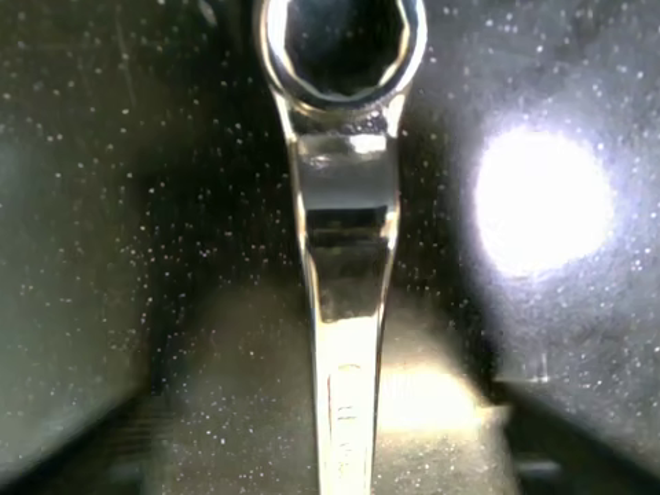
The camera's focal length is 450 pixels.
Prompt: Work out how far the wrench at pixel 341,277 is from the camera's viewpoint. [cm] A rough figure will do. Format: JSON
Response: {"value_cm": 7}

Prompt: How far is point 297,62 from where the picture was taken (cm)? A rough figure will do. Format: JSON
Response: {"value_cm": 6}

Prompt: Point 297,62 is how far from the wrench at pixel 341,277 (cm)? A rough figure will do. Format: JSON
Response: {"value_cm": 3}

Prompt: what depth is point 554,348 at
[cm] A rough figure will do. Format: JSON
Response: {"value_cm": 9}

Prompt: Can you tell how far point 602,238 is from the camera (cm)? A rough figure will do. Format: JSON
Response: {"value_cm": 8}

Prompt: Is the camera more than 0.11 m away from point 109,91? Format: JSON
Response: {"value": false}

